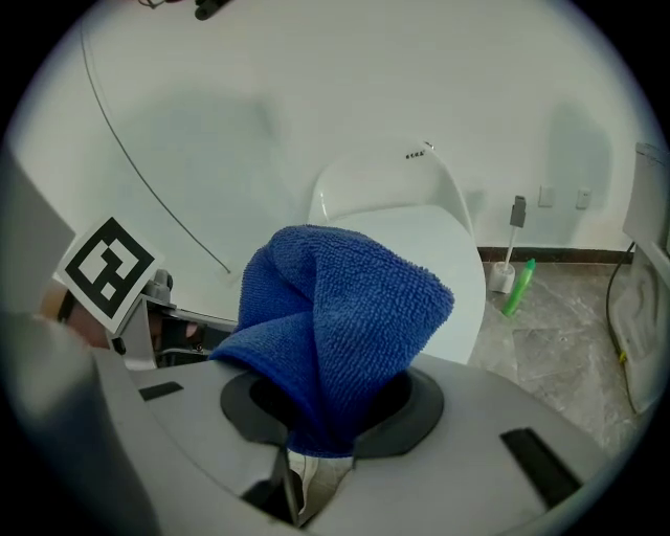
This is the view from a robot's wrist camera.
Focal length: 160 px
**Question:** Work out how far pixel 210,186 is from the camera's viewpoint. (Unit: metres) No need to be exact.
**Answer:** 0.52 m

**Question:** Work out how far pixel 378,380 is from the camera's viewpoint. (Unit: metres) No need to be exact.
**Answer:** 0.07 m

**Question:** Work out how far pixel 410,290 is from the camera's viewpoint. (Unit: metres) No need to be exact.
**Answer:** 0.07 m

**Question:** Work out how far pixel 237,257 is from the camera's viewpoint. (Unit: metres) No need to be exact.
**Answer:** 0.63 m

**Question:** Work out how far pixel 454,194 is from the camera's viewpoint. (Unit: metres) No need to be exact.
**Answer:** 0.28 m

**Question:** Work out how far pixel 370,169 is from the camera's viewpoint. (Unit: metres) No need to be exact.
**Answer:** 0.40 m

